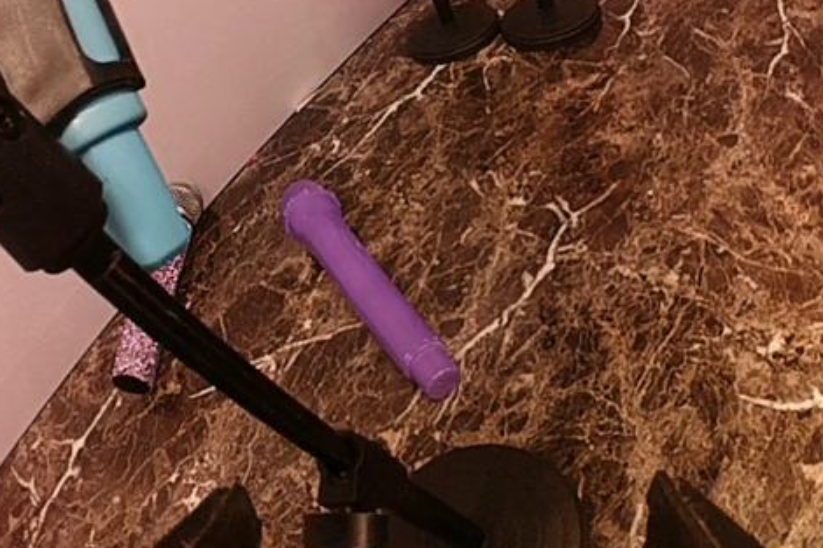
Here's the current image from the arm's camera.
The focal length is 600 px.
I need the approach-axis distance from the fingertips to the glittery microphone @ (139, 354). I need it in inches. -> approx. 11.1 inches
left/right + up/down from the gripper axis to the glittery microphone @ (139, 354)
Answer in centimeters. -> left: 24.5 centimeters, then down: 20.3 centimeters
